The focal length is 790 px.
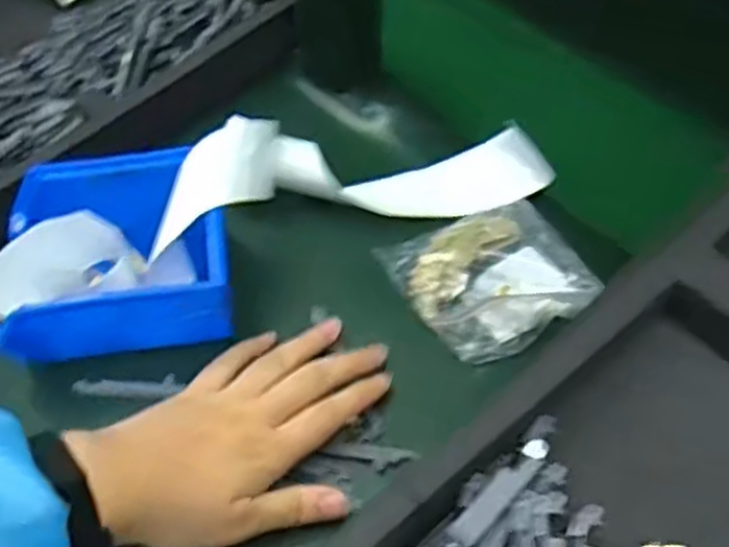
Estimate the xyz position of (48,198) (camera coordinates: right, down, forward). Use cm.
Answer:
(-19.9, -4.7, 49.5)

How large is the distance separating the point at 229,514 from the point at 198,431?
4.4cm

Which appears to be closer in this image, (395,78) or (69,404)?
(69,404)

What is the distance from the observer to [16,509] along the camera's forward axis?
0.301 m

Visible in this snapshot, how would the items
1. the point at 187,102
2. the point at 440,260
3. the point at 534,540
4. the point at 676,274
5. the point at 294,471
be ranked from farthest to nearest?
the point at 187,102 → the point at 440,260 → the point at 294,471 → the point at 676,274 → the point at 534,540

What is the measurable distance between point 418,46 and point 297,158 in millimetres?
170

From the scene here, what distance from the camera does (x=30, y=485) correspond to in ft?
1.007

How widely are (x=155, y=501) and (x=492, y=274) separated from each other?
249mm

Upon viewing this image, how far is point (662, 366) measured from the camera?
0.984ft

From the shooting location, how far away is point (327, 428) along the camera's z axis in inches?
16.89

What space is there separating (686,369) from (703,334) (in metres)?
0.015

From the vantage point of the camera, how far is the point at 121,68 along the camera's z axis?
23.39 inches

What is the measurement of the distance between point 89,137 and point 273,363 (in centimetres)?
22.8

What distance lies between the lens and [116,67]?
23.53 inches

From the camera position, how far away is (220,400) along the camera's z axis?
16.83 inches

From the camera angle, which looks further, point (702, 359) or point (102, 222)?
point (102, 222)

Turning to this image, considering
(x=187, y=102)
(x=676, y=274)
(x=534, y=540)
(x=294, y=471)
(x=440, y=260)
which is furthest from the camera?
(x=187, y=102)

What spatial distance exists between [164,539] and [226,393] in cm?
9.1

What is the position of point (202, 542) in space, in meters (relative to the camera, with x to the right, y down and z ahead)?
(-0.079, 0.132, 0.380)

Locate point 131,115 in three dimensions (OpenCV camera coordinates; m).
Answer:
(-0.164, -0.111, 0.560)

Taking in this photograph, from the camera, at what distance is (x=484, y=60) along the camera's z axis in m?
0.644

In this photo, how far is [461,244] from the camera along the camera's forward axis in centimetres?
49.4

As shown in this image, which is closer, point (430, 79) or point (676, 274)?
point (676, 274)
